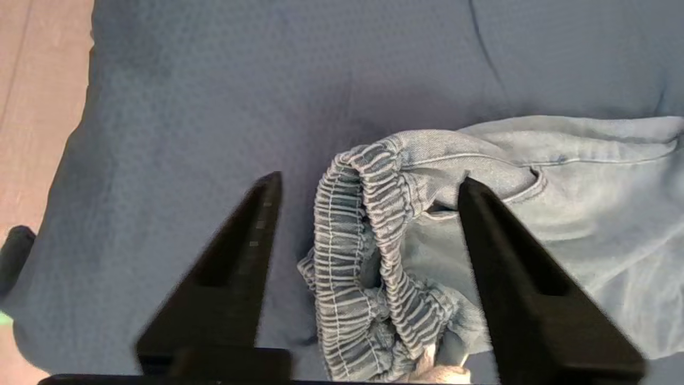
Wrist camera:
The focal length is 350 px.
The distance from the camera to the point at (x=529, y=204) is 29.5 cm.
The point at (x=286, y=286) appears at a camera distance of 27.9 cm.
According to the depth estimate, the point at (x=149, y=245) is 24.7 cm from the camera.
